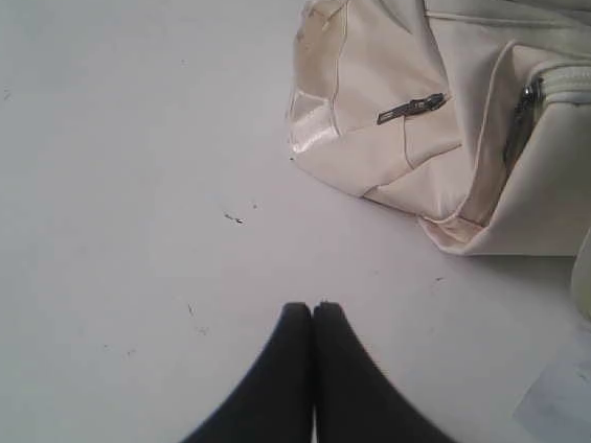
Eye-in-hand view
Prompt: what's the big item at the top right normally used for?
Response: It looks like a zipped bag or pouch, normally used for carrying or storing small things.

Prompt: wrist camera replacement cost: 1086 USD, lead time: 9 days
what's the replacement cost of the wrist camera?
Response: 1086 USD

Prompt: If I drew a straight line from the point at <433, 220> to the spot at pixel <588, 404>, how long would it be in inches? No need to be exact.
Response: about 4 inches

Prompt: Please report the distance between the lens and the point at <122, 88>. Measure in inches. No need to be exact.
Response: about 17 inches

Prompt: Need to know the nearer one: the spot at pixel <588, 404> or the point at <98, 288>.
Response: the spot at pixel <588, 404>

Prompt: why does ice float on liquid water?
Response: Ice floats because it is less dense than liquid water.

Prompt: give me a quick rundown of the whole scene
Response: A cream, soft-looking bag or pouch with dark zip pulls lies at the top right of a scuffed white surface. A dark pointed shape, likely the gripper, comes up from the bottom edge. A pale rounded item is cut off at the right edge, and most of the left side is clear apart from small dark marks.

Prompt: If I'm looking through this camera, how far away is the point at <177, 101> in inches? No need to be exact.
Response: about 16 inches

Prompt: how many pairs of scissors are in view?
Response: There are no scissors in view.

